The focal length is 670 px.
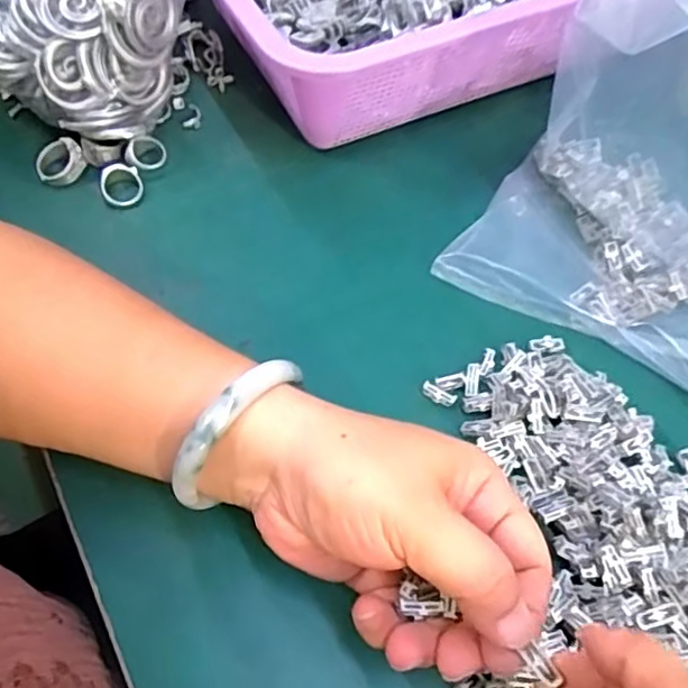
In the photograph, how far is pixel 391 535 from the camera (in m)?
0.205

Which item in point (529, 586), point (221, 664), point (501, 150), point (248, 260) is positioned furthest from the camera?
point (501, 150)

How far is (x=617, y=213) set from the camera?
37.3cm

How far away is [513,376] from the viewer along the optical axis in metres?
0.322

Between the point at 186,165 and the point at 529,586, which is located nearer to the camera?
the point at 529,586

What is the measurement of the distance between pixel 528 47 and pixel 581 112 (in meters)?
0.049

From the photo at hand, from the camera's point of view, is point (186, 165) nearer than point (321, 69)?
No

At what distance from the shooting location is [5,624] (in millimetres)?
213

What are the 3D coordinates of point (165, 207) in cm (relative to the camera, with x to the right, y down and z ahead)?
(-10.3, -7.8, 38.0)

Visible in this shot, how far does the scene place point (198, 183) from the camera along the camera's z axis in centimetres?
39.3

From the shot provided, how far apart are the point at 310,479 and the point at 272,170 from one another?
23.8 centimetres

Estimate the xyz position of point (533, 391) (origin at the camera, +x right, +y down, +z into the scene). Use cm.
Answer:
(8.5, 2.2, 31.5)

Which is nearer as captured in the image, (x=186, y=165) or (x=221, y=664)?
(x=221, y=664)

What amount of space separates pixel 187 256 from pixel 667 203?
26.2cm

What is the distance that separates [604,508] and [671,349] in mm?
105

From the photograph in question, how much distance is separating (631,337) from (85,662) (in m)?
0.292

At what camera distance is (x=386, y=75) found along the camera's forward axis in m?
0.353

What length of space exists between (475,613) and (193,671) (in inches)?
4.69

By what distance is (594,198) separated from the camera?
0.375 m

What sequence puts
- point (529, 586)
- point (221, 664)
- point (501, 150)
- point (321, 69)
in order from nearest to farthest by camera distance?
point (529, 586) < point (221, 664) < point (321, 69) < point (501, 150)

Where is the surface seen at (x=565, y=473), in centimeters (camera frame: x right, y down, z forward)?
(9.4, 5.7, 29.8)

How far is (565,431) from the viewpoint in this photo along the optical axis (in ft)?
1.014

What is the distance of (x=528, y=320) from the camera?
35.6 cm
